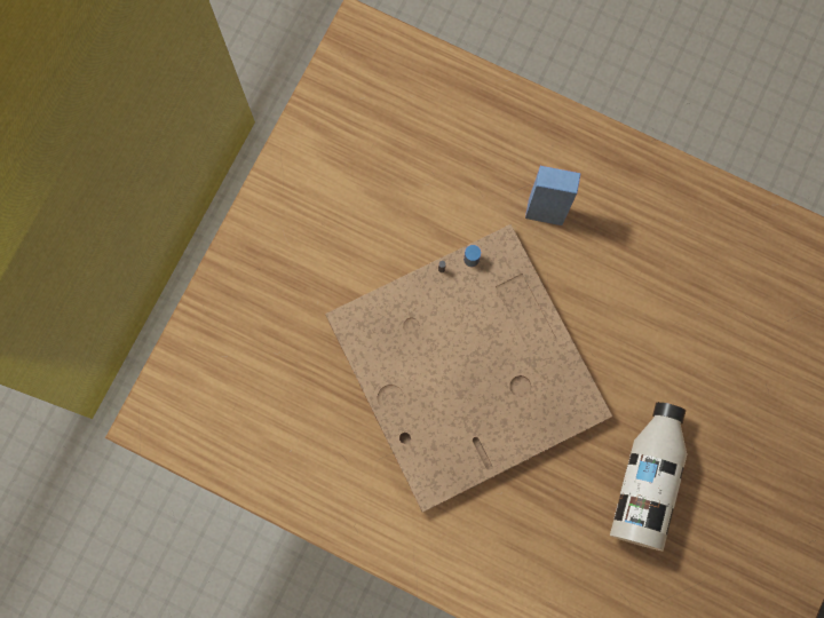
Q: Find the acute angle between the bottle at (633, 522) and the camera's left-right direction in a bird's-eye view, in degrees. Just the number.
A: 74
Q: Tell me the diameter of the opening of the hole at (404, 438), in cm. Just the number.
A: 1.1
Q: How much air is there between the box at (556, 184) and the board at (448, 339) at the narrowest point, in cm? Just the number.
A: 1.9
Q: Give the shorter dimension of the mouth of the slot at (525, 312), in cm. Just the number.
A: 3.1
